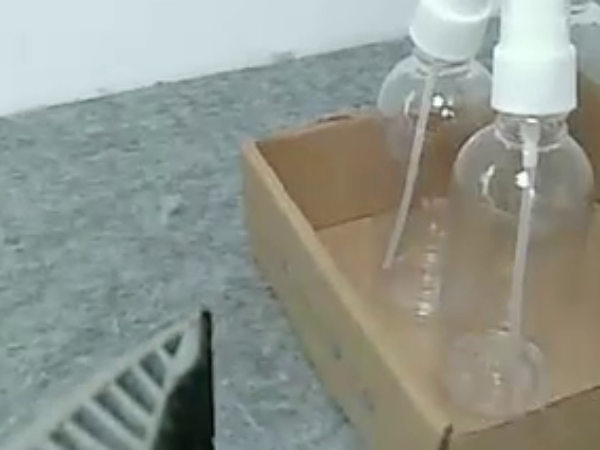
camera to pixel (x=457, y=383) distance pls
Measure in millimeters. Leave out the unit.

379

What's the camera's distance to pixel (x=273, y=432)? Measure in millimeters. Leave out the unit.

355

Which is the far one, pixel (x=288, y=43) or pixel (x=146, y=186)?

pixel (x=288, y=43)

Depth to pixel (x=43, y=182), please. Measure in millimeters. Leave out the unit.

485

